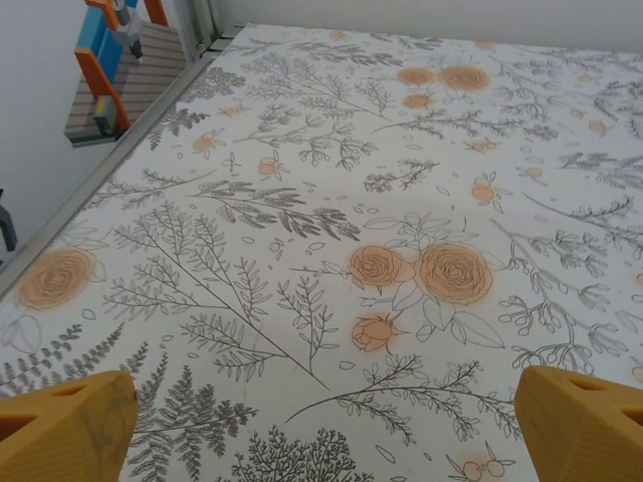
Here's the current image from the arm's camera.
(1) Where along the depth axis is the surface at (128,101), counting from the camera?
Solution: 37.9 centimetres, roughly.
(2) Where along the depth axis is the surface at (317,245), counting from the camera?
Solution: 22.5 centimetres, roughly.
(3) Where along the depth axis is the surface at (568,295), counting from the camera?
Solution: 19.7 centimetres, roughly.
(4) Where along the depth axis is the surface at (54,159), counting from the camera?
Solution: 31.2 centimetres, roughly.
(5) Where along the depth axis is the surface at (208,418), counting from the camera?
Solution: 16.9 centimetres, roughly.
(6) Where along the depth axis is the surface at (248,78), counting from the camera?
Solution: 34.7 centimetres, roughly.
